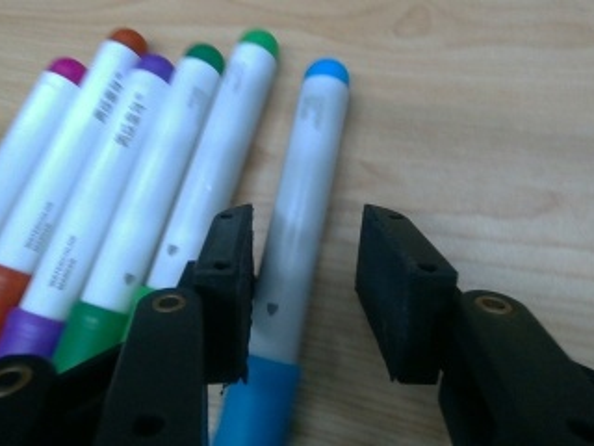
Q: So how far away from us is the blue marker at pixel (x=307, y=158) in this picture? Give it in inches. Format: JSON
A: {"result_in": 4.4}
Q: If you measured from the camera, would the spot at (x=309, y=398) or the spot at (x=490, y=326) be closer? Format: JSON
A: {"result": "spot at (x=490, y=326)"}
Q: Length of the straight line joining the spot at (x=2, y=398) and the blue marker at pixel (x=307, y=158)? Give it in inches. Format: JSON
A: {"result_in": 3.4}
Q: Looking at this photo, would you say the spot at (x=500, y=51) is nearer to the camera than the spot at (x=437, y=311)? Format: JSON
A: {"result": false}
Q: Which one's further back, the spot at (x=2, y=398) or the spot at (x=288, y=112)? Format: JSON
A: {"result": "spot at (x=288, y=112)"}
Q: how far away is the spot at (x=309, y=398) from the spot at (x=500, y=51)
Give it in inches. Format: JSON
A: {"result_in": 4.8}
